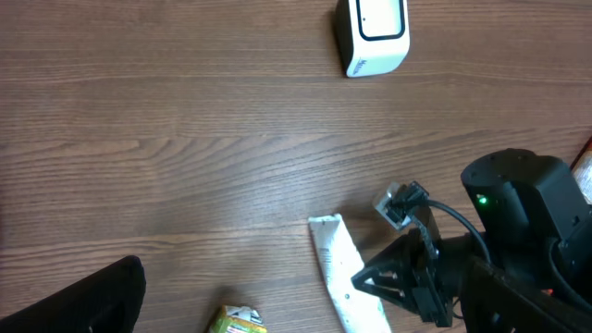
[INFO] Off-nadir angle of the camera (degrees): 16
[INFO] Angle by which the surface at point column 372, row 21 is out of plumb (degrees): 70
